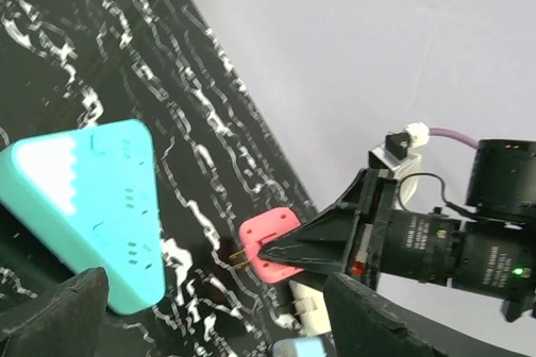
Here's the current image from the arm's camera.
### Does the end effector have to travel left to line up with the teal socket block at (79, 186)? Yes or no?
Yes

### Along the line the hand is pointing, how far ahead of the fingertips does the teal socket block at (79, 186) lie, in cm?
10.8

